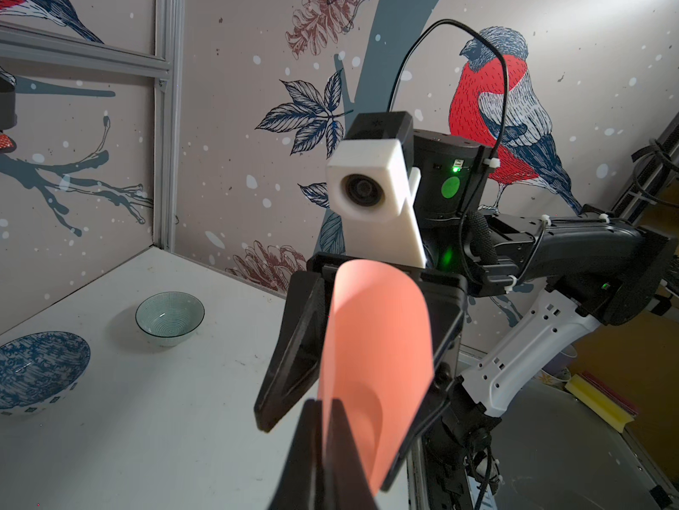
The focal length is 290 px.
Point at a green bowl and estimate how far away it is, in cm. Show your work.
Location: (169, 315)
Opposite edges: (151, 296), (189, 333)
Size in pixels = sqrt((189 - 151)**2 + (333 - 296)**2) = 53 px
Physical size ~ 9.8 cm
Depth = focal length * physical size / size in pixels = 290 * 9.8 / 53 = 53.6 cm
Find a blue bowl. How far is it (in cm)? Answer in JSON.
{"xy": [29, 373], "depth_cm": 41.8}
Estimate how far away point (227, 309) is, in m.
0.665
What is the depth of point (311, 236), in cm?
75.9
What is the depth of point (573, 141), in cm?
57.6
